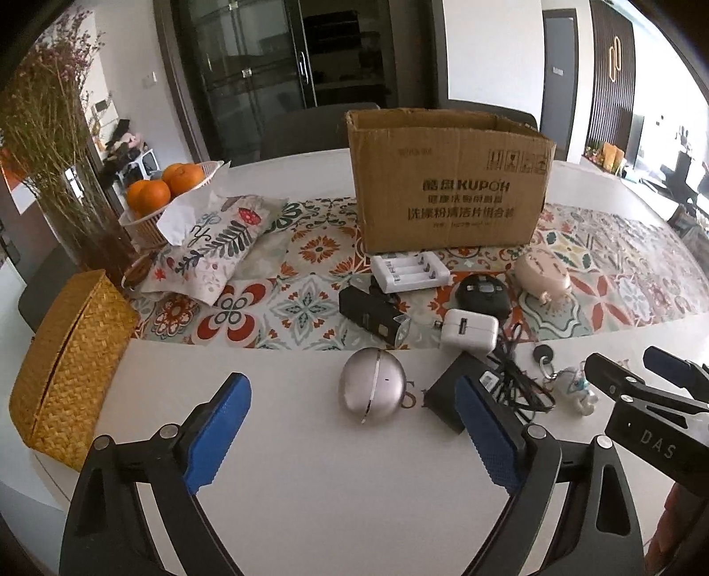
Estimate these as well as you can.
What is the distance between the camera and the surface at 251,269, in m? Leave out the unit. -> 0.341
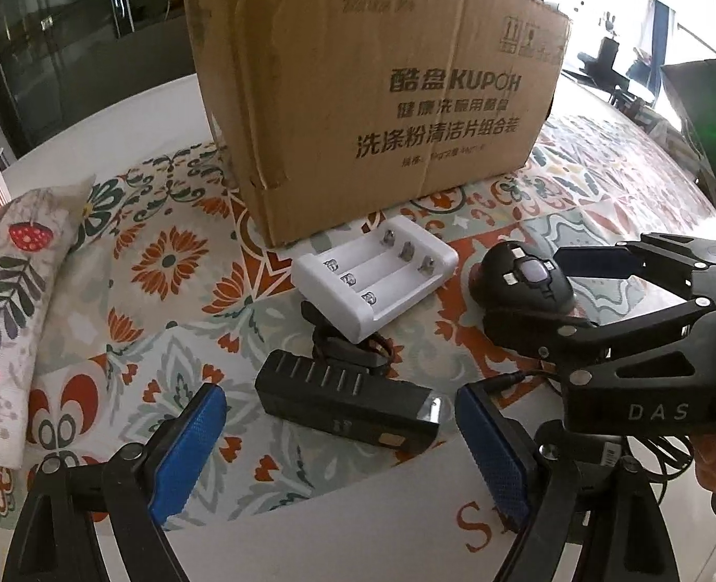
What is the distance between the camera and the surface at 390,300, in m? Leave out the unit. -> 0.142
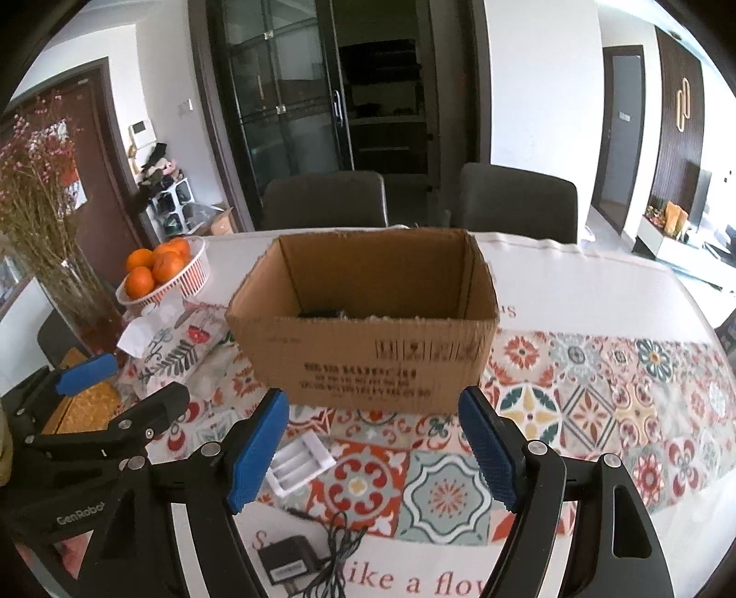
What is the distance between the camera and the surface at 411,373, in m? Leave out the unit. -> 0.243
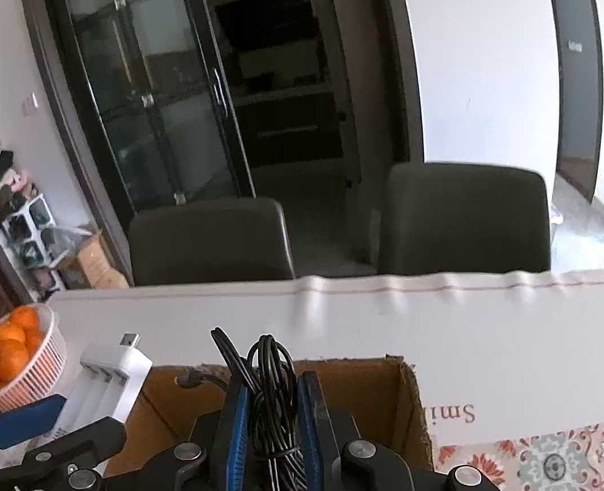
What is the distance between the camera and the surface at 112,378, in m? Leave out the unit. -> 0.150
